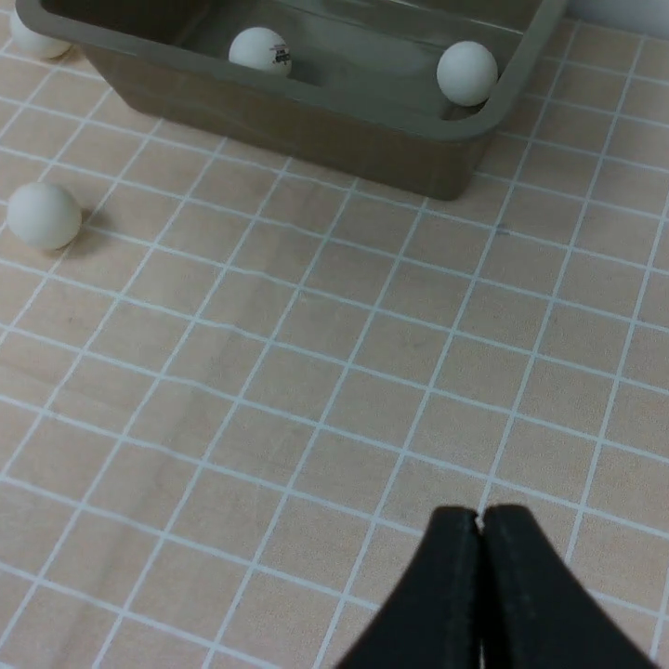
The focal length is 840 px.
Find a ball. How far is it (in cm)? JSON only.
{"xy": [468, 68], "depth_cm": 53.8}
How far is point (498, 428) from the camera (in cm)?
44.4
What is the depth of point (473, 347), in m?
0.470
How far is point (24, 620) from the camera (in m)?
0.396
